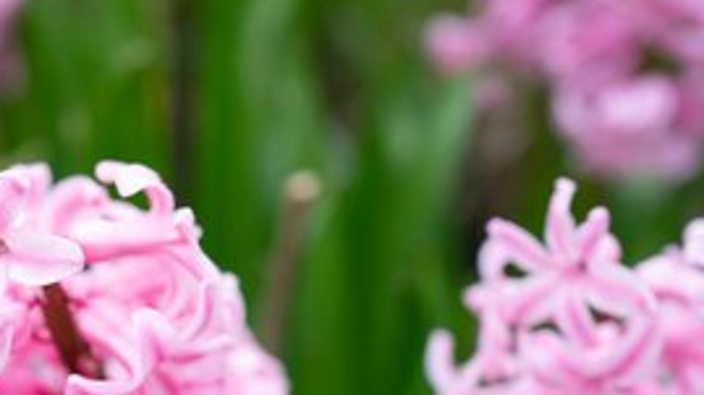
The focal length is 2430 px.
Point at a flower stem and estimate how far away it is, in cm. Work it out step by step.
Location: (286, 257)
Edges: (268, 349), (304, 171)
Size in the image = √((304 - 268)² + (349 - 171)²) = 182 px
Actual size ≈ 4.6 cm
Distance from the camera = focal length · actual size / size in the image = 2430 · 4.6 / 182 = 61.4 cm
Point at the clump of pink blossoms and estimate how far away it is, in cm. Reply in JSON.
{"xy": [9, 370], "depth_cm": 48.5}
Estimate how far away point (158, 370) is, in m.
0.471
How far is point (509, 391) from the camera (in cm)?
52.7
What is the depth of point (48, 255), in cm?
45.0
